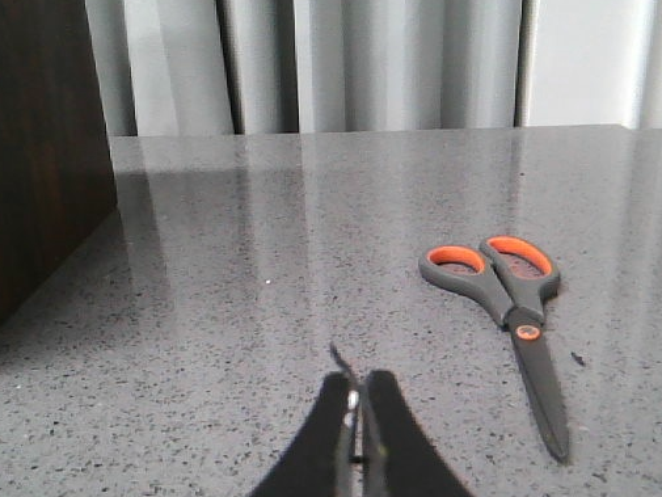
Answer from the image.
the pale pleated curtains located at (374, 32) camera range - 71.6 cm
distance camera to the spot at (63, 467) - 24.8 cm
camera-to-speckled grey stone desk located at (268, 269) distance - 40.1 cm
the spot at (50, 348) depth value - 32.5 cm
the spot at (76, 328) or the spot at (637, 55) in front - the spot at (76, 328)
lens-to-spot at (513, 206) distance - 49.1 cm
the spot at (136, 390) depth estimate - 29.0 cm
